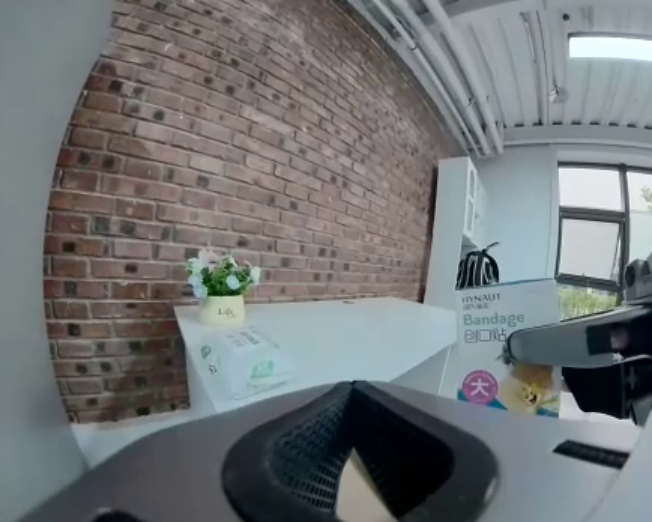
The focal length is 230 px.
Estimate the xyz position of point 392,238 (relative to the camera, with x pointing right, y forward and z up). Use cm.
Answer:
(43.7, 144.8, 15.2)

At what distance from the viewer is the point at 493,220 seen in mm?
2354

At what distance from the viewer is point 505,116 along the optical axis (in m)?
2.028

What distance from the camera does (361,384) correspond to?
9.8cm

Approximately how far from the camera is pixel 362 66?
108.7 centimetres

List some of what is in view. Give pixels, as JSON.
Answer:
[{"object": "flat light panel", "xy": [643, 48]}]

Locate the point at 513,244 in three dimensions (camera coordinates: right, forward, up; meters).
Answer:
(2.198, 2.186, 0.228)

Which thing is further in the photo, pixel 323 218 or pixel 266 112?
pixel 323 218

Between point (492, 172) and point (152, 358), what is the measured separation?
138.08 inches

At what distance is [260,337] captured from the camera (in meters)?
0.367

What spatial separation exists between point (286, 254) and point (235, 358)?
642 millimetres

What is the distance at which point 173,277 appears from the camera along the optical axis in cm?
64.4

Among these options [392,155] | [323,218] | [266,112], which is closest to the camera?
[266,112]

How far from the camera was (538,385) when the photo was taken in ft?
0.399

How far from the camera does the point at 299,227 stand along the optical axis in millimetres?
950

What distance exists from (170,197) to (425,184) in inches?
68.39

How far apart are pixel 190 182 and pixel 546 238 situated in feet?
10.522

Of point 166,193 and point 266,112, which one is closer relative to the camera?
point 166,193
